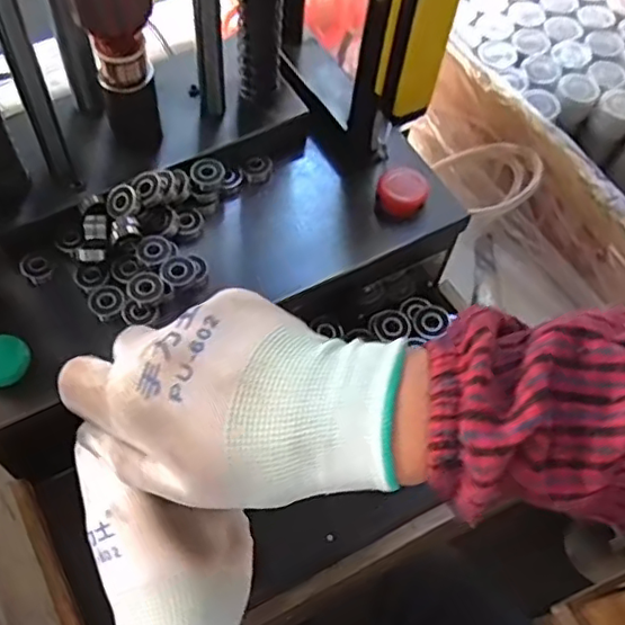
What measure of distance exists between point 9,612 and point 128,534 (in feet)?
0.729

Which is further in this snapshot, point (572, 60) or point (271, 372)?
point (572, 60)

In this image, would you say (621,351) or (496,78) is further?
(496,78)

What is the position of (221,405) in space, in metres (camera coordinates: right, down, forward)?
(-0.039, 0.040, 0.266)

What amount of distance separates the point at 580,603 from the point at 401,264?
762mm

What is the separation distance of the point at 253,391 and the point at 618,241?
386mm

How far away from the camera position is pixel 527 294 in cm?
63.7

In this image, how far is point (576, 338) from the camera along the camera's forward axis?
0.879ft

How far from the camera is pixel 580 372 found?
26.3 centimetres

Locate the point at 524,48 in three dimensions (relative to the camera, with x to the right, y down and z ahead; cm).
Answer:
(18.5, -23.0, 64.9)

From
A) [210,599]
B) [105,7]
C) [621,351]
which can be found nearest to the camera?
[621,351]

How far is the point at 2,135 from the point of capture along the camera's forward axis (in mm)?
438

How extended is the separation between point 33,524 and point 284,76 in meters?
0.406

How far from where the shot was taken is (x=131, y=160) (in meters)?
0.490

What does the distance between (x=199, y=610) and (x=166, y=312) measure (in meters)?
0.224

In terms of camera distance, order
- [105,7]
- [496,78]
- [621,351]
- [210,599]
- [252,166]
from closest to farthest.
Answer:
[621,351], [210,599], [105,7], [252,166], [496,78]

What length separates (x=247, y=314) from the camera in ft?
0.948

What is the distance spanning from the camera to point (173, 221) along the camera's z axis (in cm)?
48.1

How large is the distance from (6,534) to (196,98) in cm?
37.5

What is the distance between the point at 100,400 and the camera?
0.272 meters

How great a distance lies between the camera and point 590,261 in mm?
576

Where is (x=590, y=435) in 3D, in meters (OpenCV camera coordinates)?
(0.103, 0.048, 0.250)

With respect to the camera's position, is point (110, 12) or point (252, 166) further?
point (252, 166)
